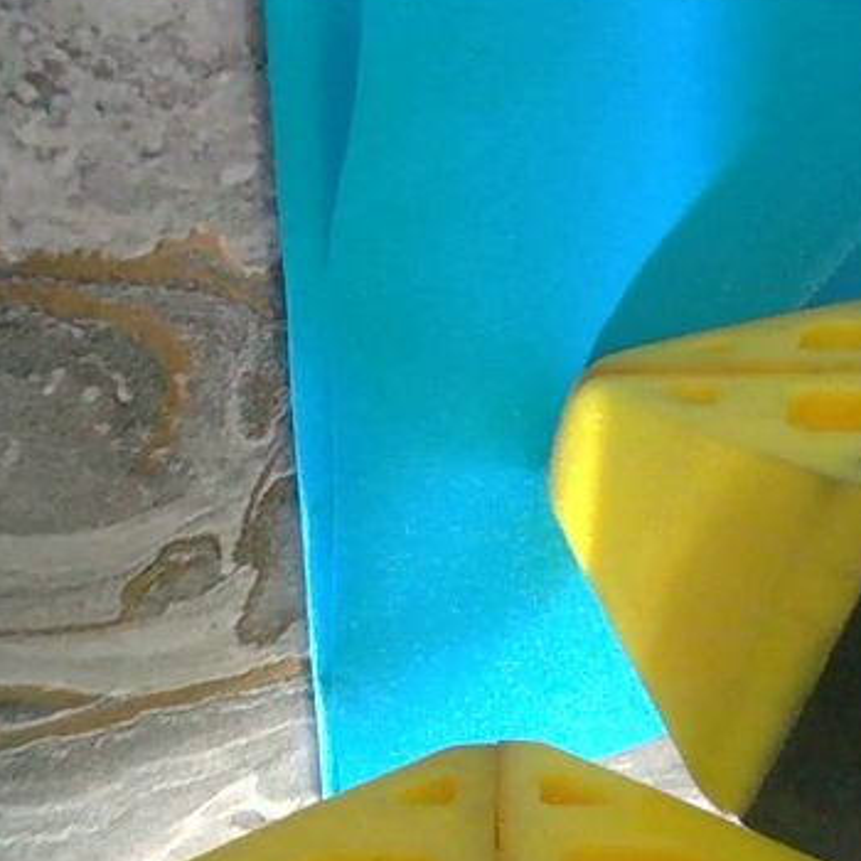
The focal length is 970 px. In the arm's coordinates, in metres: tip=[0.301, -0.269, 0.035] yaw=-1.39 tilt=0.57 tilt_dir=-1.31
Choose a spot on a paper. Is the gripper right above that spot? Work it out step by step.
Paper: pixel (490, 289)
Where the gripper would land: (399, 695)
Error right in the image ~ 0.011 m
Error up in the image ~ 0.045 m
Image right, in the arm's axes = (cos(yaw), sin(yaw)) = (cos(-1.39), sin(-1.39)) = (0.180, -0.984)
Image up, in the arm's axes = (-sin(yaw), cos(yaw)) = (0.984, 0.180)
Move = error right * image right + error up * image up = 0.011 * (0.180, -0.984) + 0.045 * (0.984, 0.180) = (0.046, -0.003) m
Goal = tip + move = (0.301, -0.269) + (0.046, -0.003) = (0.347, -0.272) m
Length of the move = sqrt(0.046**2 + (-0.003)**2) = 0.046 m
Lined up (within 0.02 m)? 0.046 >= 0.02, so no
